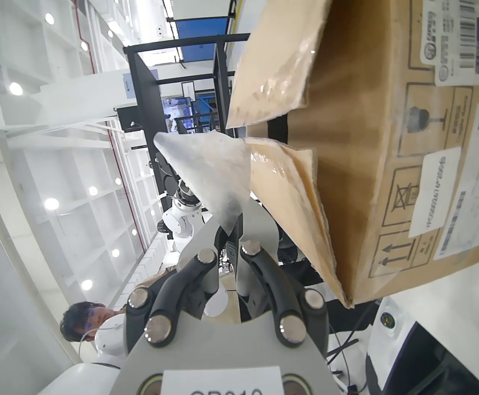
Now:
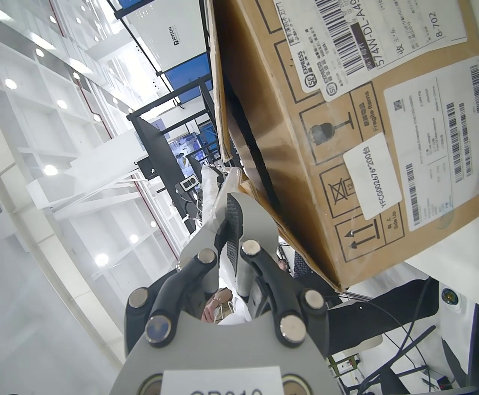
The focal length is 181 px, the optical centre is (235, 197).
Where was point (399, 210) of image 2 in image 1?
[436, 235]
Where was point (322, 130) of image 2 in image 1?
[419, 116]
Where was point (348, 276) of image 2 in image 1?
[365, 293]
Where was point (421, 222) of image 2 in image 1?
[444, 253]
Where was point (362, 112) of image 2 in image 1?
[455, 116]
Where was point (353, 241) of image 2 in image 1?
[386, 257]
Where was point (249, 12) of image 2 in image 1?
out of view
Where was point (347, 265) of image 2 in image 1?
[369, 281]
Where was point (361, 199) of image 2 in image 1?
[414, 214]
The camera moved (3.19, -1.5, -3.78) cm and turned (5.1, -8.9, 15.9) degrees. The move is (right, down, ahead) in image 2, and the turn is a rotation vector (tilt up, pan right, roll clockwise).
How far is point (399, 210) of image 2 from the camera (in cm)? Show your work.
Match in image 1: (436, 235)
Lens distortion: too large to triangulate
Depth by eye ≈ 12.3 cm
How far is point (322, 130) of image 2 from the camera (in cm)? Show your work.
Match in image 1: (419, 116)
Lens distortion: too large to triangulate
Depth by eye ≈ 10.5 cm
